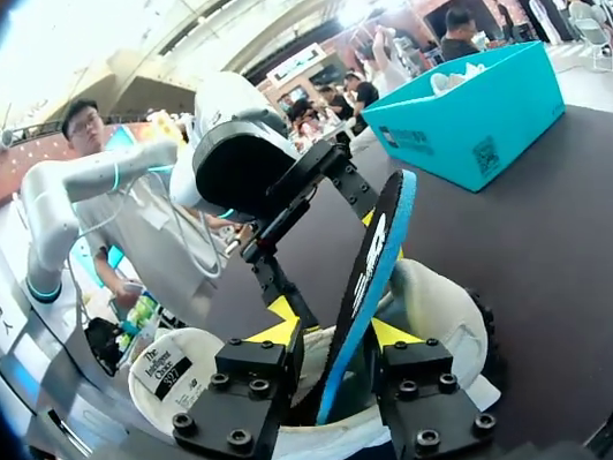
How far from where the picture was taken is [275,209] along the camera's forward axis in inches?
8.40

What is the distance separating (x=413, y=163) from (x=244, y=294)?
0.467 m

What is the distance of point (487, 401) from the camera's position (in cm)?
8.2

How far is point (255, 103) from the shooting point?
24.2cm

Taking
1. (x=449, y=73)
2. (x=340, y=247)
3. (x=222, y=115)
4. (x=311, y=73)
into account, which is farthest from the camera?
(x=311, y=73)

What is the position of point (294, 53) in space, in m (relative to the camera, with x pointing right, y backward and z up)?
(-0.512, -5.706, 5.108)

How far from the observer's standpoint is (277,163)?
191mm

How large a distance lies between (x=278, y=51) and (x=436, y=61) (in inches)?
174.61

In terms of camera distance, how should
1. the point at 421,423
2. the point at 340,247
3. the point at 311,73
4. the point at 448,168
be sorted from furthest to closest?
1. the point at 311,73
2. the point at 340,247
3. the point at 448,168
4. the point at 421,423

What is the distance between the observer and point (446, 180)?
0.340 meters

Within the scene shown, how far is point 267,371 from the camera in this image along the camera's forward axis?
72mm

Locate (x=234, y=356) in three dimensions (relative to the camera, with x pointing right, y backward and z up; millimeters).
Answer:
(-27, -76, -45)

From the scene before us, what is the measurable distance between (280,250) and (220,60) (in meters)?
7.220

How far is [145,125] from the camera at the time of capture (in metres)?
4.094

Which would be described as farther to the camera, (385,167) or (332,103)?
(332,103)

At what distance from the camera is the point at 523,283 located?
0.469 ft

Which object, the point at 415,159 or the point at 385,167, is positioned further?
the point at 385,167

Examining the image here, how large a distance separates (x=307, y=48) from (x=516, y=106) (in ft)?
24.204

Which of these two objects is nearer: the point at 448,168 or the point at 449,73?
the point at 448,168

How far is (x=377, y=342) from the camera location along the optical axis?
3.42 inches

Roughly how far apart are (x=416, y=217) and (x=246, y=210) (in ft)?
0.796

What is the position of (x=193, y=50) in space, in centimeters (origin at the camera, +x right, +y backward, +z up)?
(-306.0, -441.2, 450.8)

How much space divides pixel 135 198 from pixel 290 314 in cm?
97.5
